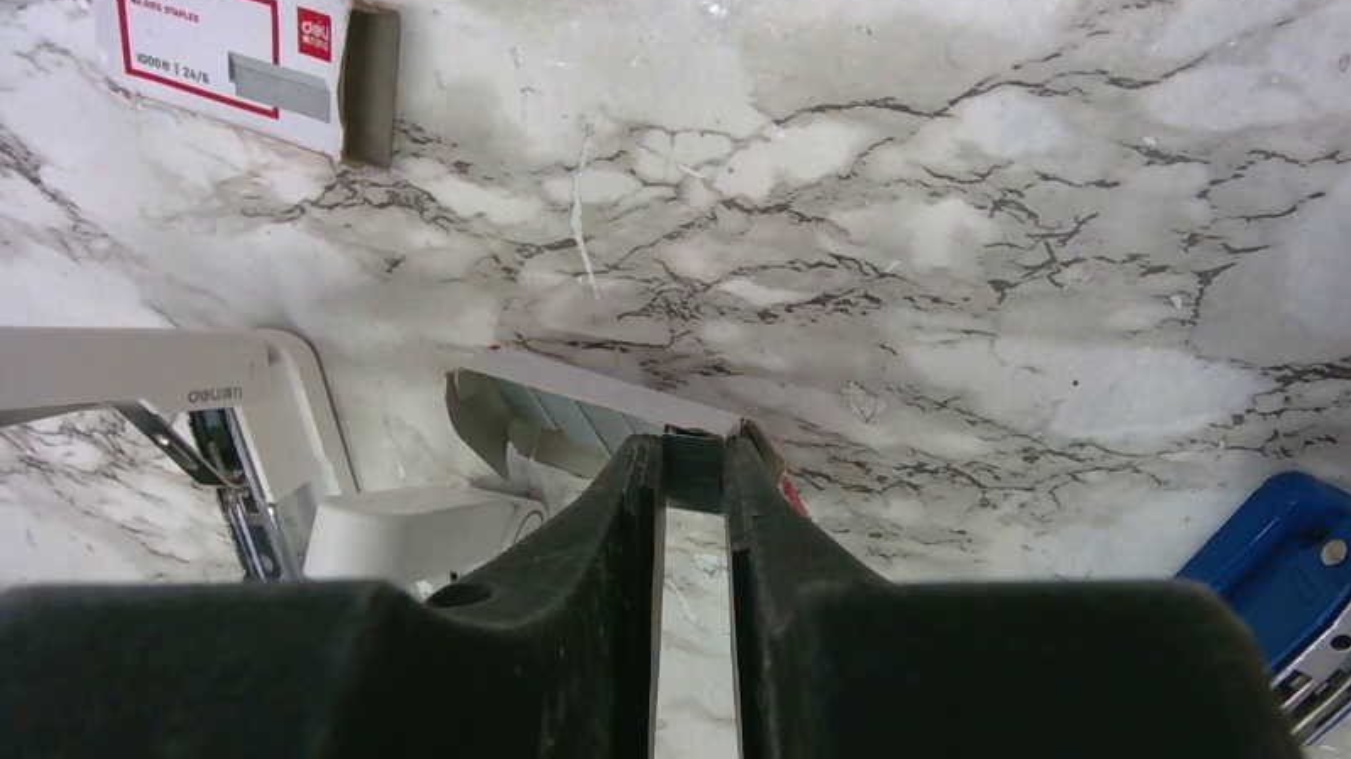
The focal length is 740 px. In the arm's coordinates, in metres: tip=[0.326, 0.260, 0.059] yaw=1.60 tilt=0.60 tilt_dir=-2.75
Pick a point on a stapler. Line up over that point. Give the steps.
Stapler: pixel (1316, 563)
Going straight down, the gripper lands at: (706, 434)
Gap right in the picture ≈ 0.127 m
Gap up in the picture ≈ -0.027 m
Picture right, in the arm's axes = (cos(yaw), sin(yaw)) = (cos(1.60), sin(1.60)) = (-0.029, 1.000)
Picture up, in the arm's axes = (-sin(yaw), cos(yaw)) = (-1.000, -0.029)
Move = gap right × picture right + gap up × picture up = 0.127 × (-0.029, 1.000) + (-0.027) × (-1.000, -0.029) = (0.023, 0.128) m
Target = tip + move = (0.326, 0.260) + (0.023, 0.128) = (0.349, 0.388) m
Distance to move = √(0.023² + 0.128²) = 0.130 m
Lined up to begin with (within 0.02 m)? 0.130 ≥ 0.02, so no
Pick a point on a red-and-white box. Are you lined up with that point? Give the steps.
Red-and-white box: pixel (266, 53)
Going straight down, the gripper lands at: (706, 434)
Gap right in the picture ≈ -0.109 m
Gap up in the picture ≈ 0.080 m
Picture right, in the arm's axes = (cos(yaw), sin(yaw)) = (cos(1.60), sin(1.60)) = (-0.029, 1.000)
Picture up, in the arm's axes = (-sin(yaw), cos(yaw)) = (-1.000, -0.029)
Move = gap right × picture right + gap up × picture up = -0.109 × (-0.029, 1.000) + 0.080 × (-1.000, -0.029) = (-0.077, -0.111) m
Target = tip + move = (0.326, 0.260) + (-0.077, -0.111) = (0.249, 0.149) m
Distance to move = √((-0.077)² + (-0.111)²) = 0.135 m
Lined up (within 0.02 m)? 0.135 ≥ 0.02, so no
